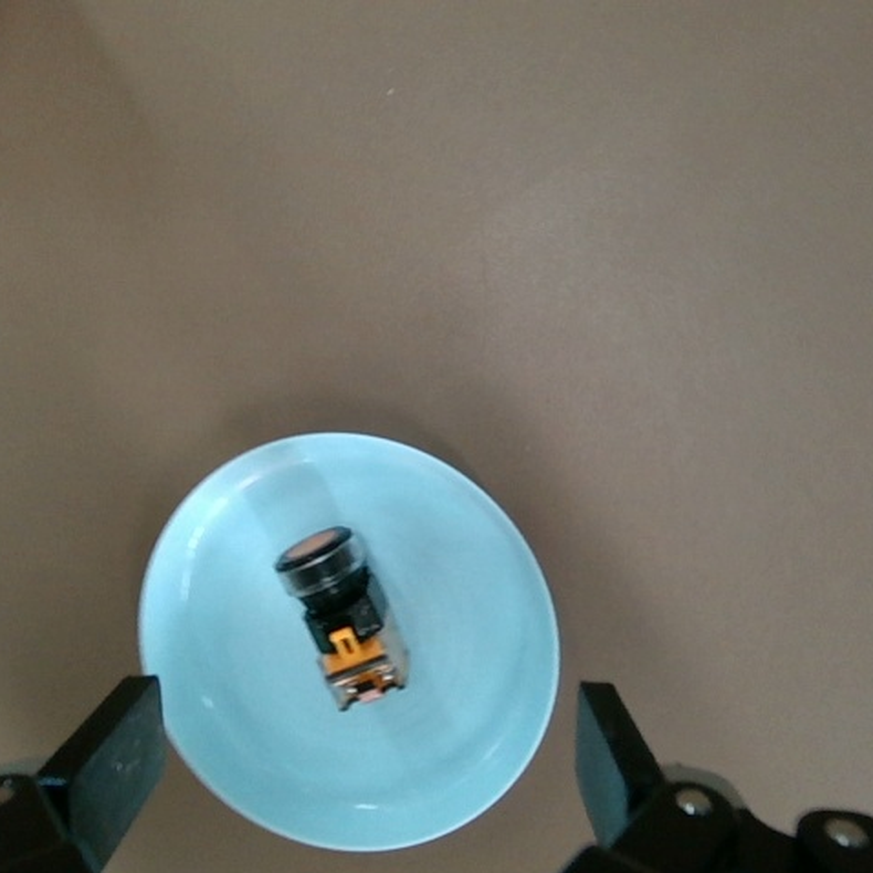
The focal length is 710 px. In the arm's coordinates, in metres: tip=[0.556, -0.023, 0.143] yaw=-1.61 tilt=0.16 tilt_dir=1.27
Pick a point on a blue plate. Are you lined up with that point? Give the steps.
Blue plate: at (388, 775)
Where the gripper would land: (445, 553)
Offset right in the image: about -0.026 m
Offset up in the image: about -0.100 m
Image right, in the arm's axes = (cos(yaw), sin(yaw)) = (cos(-1.61), sin(-1.61)) = (-0.039, -0.999)
Image up, in the arm's axes = (-sin(yaw), cos(yaw)) = (0.999, -0.039)
Move = offset right * image right + offset up * image up = -0.026 * (-0.039, -0.999) + (-0.100) * (0.999, -0.039) = (-0.099, 0.030) m
Goal = tip + move = (0.556, -0.023) + (-0.099, 0.030) = (0.457, 0.007) m
Distance to move = sqrt((-0.099)^2 + 0.030^2) = 0.103 m
Lined up (within 0.02 m)? 0.103 >= 0.02, so no
